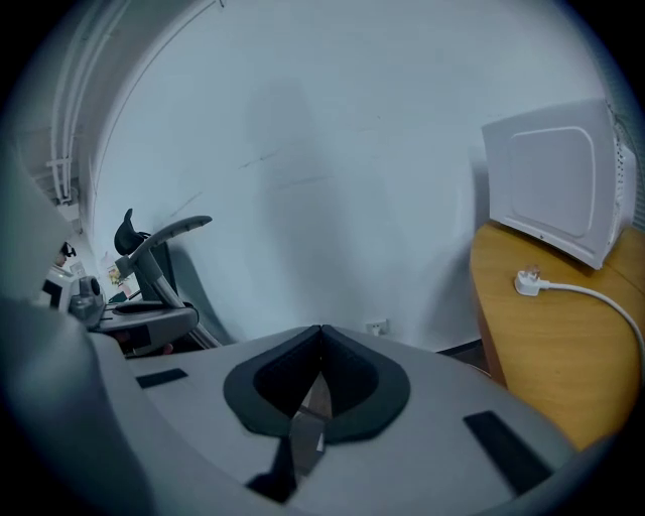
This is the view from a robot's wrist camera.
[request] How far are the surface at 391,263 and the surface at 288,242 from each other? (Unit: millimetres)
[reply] About 328 mm
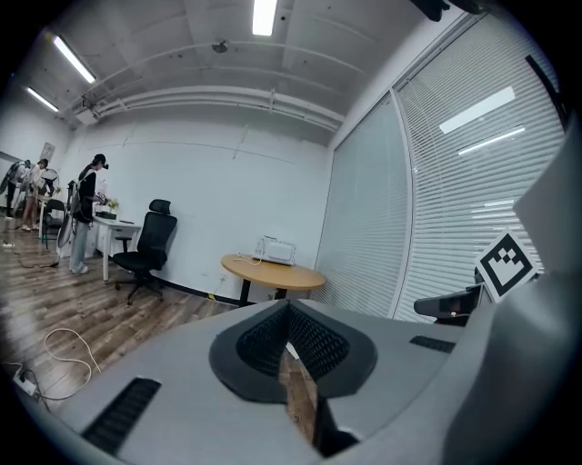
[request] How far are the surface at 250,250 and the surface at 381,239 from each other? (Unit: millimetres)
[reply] About 1465 mm
